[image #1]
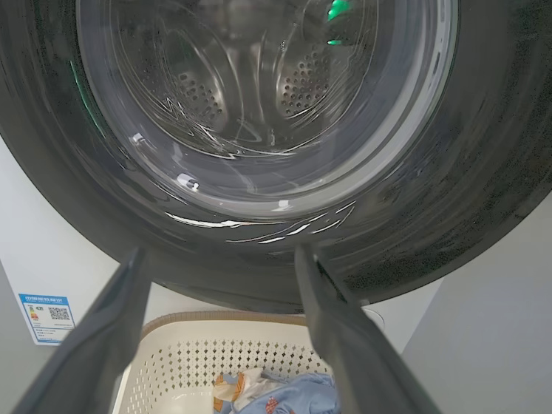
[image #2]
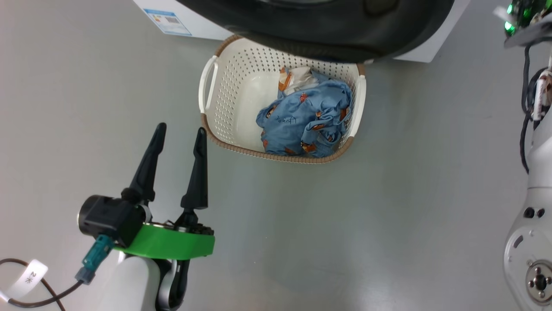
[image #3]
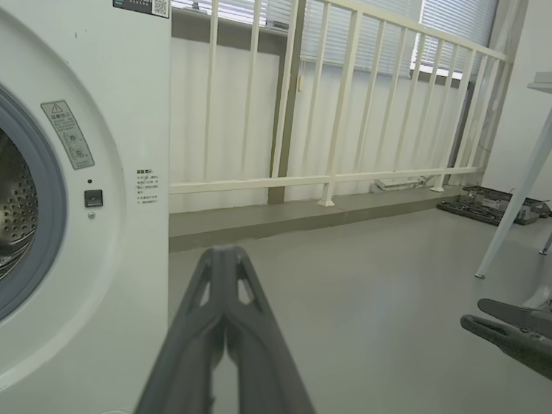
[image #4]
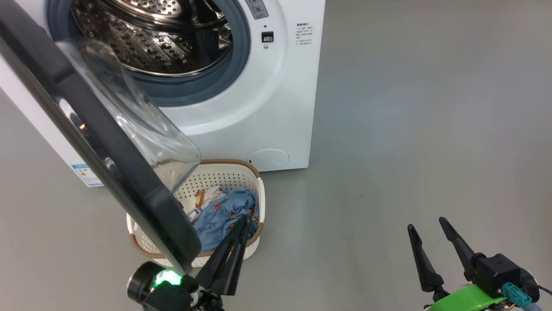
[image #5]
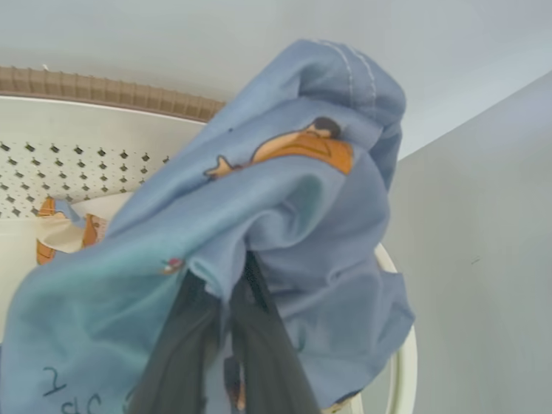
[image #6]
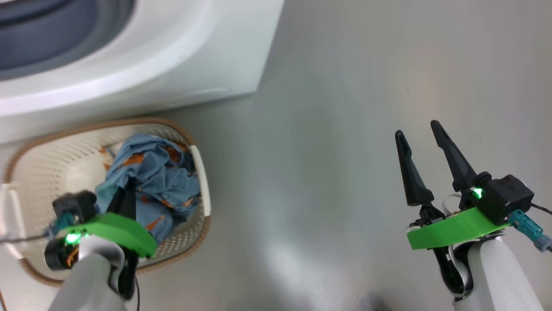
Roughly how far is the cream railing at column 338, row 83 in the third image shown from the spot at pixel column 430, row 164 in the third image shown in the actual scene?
1.102 metres

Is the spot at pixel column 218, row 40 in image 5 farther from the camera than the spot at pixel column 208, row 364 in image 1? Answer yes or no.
no

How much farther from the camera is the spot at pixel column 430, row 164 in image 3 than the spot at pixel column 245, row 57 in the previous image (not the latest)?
2.336 metres

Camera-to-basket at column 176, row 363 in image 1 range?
0.501 metres

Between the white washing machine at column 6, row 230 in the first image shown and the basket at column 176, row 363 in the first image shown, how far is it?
0.281 metres

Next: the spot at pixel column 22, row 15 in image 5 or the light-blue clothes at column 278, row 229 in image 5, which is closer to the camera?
the light-blue clothes at column 278, row 229 in image 5

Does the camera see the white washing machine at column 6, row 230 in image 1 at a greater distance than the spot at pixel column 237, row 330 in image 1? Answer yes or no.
no

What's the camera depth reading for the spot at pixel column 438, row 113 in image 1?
0.351 metres

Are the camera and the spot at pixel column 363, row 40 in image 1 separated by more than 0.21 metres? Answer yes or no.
yes

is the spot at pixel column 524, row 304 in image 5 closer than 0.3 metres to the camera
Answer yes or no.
no

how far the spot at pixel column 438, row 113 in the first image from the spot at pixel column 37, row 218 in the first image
0.436 metres

